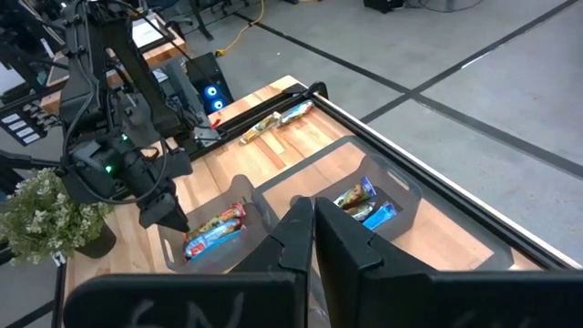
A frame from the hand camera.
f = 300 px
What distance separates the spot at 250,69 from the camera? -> 3.150 metres
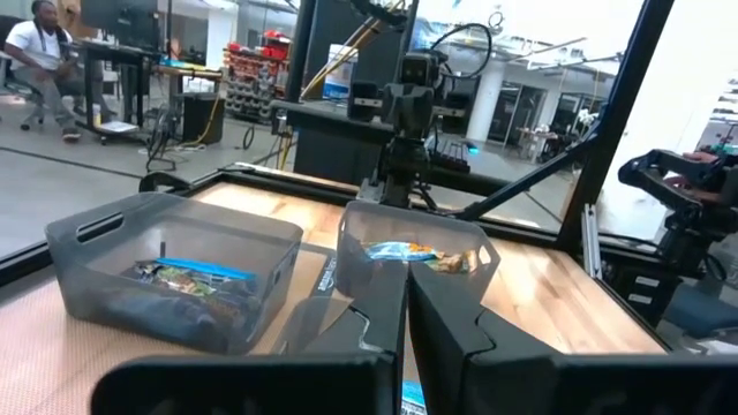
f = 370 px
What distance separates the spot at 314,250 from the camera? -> 0.595 metres
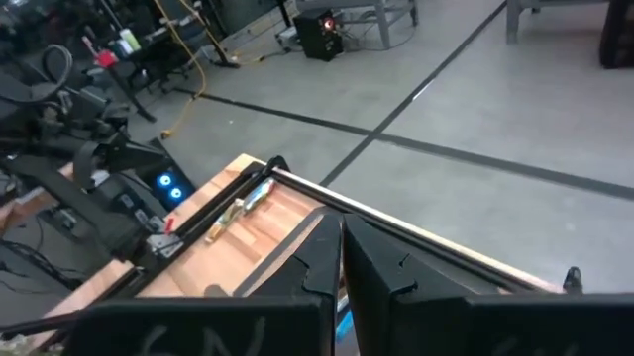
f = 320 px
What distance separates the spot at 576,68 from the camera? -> 2.186 metres
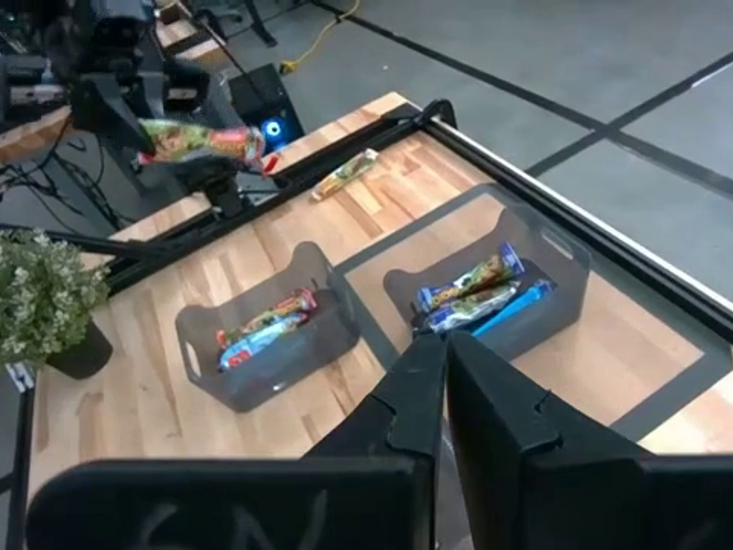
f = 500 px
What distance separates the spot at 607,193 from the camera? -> 1.849 metres
